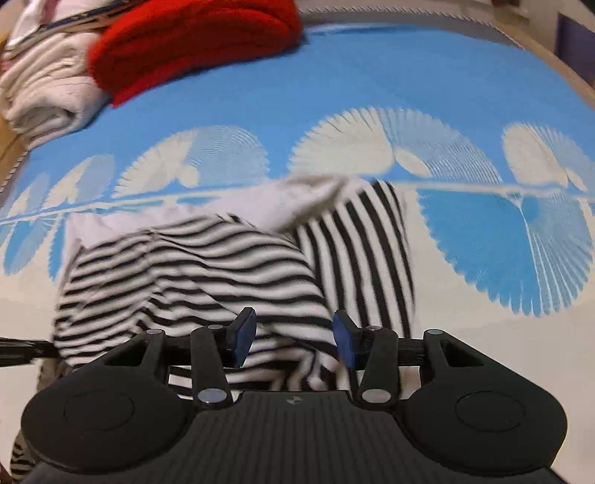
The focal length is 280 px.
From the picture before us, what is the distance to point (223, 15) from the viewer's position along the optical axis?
0.43 meters

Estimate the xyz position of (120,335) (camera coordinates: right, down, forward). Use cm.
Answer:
(-18.4, 9.0, 24.0)

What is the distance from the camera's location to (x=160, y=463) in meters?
0.03

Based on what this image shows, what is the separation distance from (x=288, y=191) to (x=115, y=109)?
689 millimetres

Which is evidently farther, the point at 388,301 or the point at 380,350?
the point at 388,301

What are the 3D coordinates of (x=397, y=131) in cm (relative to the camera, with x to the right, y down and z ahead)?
(14.0, -16.4, 34.1)

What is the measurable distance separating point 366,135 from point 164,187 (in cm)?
29.5

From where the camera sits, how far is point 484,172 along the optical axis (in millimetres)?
282

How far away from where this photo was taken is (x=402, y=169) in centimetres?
30.6

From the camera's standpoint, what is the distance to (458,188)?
0.912 feet

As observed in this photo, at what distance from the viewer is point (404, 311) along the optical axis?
0.21 meters

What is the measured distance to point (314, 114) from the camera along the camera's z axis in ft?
1.28

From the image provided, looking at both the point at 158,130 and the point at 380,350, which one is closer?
the point at 380,350

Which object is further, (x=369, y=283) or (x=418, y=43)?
(x=418, y=43)

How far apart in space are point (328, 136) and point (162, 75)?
53.8 centimetres

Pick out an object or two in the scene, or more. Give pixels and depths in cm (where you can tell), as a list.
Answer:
- folded red garment (193, 41): 48.5 cm
- folded white garment (41, 86)

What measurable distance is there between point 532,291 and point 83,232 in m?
0.57

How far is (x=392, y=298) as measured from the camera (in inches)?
8.44
